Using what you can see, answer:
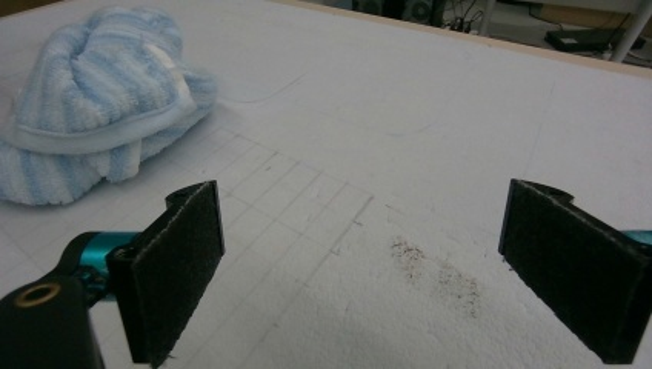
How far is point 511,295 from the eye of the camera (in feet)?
0.52

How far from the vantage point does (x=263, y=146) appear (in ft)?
0.80

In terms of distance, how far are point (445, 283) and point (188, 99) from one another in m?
0.19

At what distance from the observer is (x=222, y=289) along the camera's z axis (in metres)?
0.17

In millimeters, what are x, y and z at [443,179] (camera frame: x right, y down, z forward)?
(76, -3, 216)

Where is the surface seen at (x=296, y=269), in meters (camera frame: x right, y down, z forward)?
(-0.015, 0.044, 0.172)

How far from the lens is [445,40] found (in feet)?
1.21

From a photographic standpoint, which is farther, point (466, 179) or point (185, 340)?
point (466, 179)

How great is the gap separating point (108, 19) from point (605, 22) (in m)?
2.39

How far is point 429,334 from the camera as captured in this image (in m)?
0.15

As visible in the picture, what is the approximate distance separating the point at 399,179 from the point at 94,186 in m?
0.20

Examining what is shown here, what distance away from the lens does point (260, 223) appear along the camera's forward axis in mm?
194

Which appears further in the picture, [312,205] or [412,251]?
[312,205]

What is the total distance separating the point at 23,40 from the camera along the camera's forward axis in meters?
0.41

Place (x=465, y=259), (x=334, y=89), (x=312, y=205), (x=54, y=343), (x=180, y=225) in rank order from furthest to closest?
(x=334, y=89), (x=312, y=205), (x=465, y=259), (x=180, y=225), (x=54, y=343)

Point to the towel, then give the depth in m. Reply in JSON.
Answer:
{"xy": [93, 99], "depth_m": 0.187}

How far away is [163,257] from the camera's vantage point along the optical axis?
0.07m

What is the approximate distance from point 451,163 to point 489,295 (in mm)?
95
